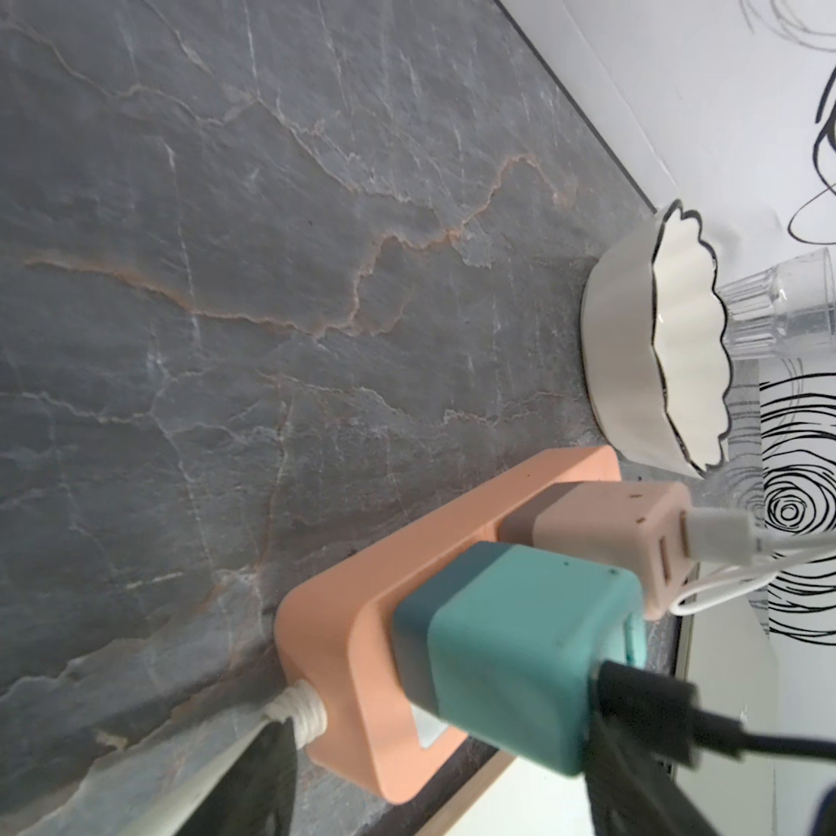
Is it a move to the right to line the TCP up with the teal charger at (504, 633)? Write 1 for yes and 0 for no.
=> 1
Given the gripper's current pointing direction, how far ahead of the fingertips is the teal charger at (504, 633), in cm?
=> 1.2 centimeters along the approach axis.
